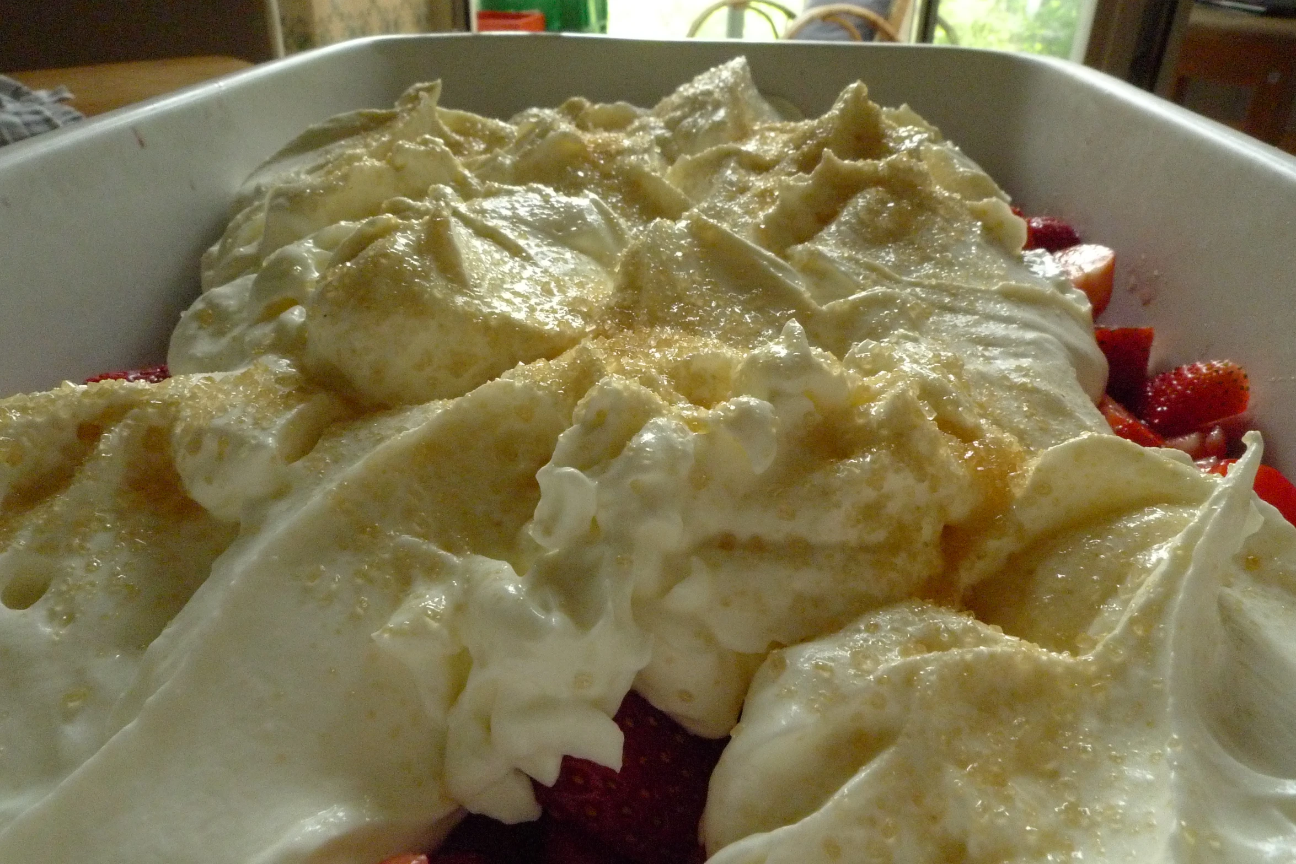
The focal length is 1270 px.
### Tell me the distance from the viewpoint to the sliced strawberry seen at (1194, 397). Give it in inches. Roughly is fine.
12

